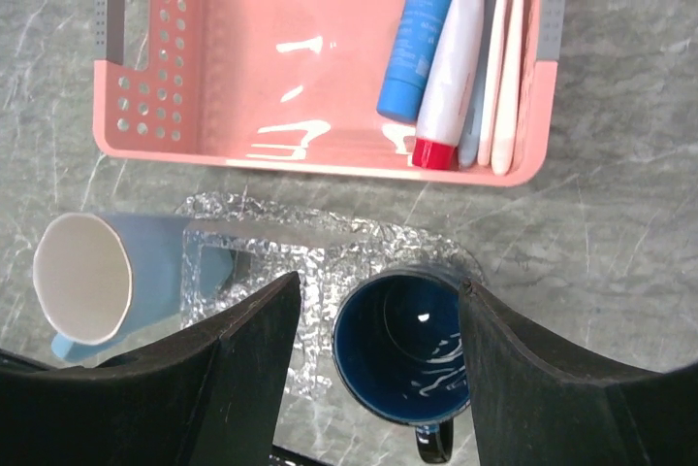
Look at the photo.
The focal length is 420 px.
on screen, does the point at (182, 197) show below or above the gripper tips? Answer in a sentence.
In the picture, the point at (182, 197) is above the gripper tips.
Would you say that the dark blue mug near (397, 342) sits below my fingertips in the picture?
Yes.
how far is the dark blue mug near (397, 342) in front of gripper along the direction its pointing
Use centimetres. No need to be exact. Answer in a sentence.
Moving straight along its axis, the tool tip reaches the level of the dark blue mug near (397, 342) after 6 centimetres.
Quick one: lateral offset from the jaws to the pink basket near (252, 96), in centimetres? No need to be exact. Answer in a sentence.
The left/right gap between the gripper fingers and the pink basket near (252, 96) measures 11 centimetres to the left.
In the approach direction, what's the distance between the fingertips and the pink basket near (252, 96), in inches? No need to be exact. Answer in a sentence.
Along the gripper's pointing direction, the pink basket near (252, 96) lies ahead of the fingertips by 9 inches.
